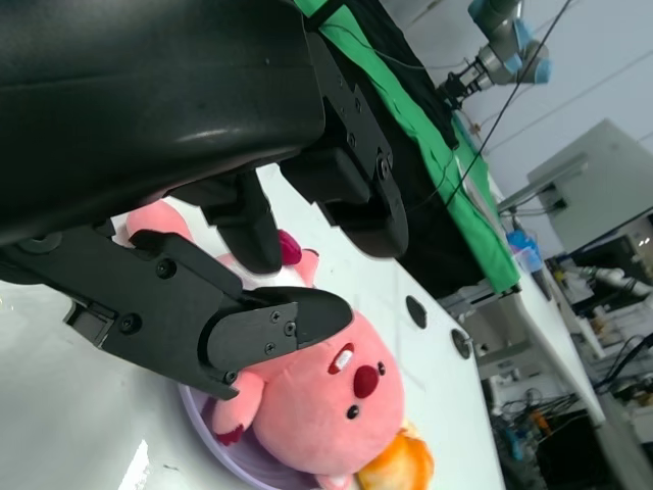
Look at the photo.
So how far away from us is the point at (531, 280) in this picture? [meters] 1.38 m
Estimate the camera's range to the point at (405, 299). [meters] 0.64 m
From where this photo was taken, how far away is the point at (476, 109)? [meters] 1.76 m
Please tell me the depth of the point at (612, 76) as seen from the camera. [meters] 1.74 m
